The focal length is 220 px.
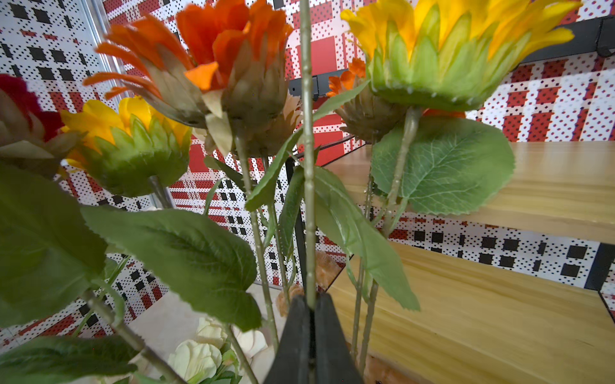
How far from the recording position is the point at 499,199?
13.7cm

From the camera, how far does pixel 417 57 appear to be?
92 mm

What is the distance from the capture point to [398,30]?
0.303 ft

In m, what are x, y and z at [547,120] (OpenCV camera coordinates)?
(0.324, -0.087, 0.291)

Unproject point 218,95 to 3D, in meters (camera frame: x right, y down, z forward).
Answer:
(-0.037, -0.035, 0.087)

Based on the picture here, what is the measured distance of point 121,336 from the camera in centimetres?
11.8

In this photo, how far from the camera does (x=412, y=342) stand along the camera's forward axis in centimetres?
23.6

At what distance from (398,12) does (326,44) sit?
30.8cm

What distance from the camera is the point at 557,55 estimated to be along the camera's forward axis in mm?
240

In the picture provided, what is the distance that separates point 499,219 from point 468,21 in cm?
10.5

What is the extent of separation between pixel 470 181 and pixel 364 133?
0.263ft

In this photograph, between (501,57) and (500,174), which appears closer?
(501,57)

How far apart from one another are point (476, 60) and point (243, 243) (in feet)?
0.456

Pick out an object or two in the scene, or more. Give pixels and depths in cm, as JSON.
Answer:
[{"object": "wooden shelf", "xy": [499, 299], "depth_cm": 26.8}]

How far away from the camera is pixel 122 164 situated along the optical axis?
143mm

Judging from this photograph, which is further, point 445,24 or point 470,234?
point 470,234

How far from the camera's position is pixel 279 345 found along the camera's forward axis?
67 mm
